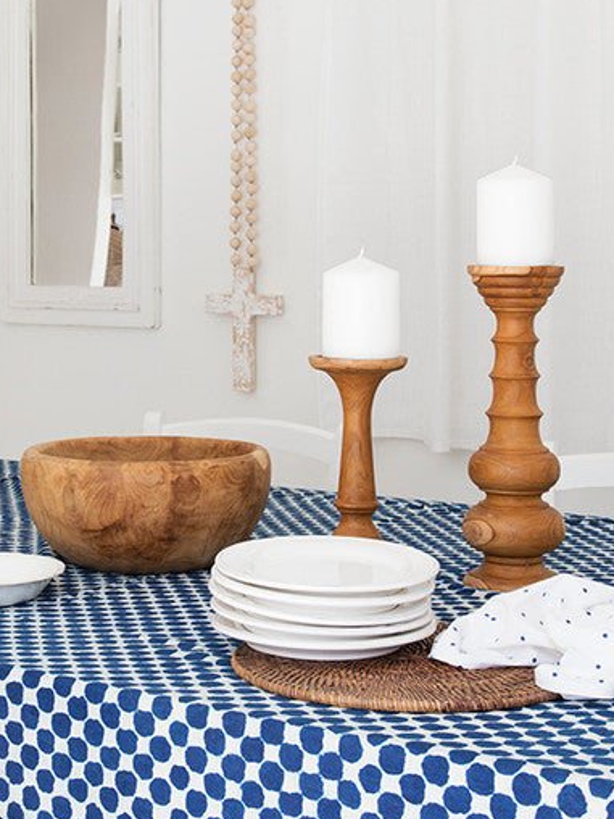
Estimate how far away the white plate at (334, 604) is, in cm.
146.3
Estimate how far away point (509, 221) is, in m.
1.723
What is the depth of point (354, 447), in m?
1.846
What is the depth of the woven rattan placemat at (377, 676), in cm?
138.8
